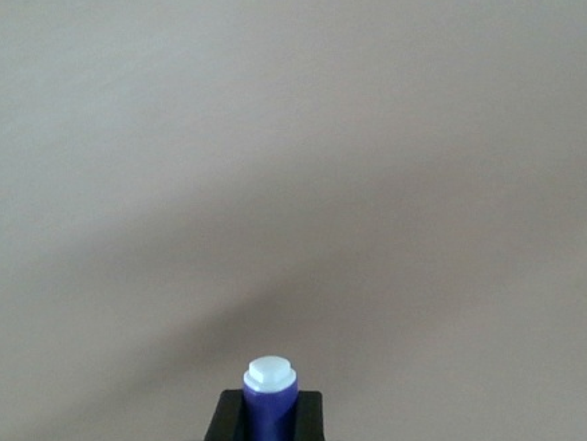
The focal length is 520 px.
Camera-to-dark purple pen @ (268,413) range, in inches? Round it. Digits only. 6
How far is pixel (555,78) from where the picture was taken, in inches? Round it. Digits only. 12
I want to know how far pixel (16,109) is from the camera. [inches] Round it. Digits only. 10
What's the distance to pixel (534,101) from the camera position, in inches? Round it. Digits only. 12
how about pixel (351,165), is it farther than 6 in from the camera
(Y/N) Y
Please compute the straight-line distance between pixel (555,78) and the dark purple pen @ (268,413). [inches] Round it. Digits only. 10
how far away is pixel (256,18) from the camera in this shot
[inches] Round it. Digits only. 10
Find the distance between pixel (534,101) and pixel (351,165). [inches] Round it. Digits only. 5
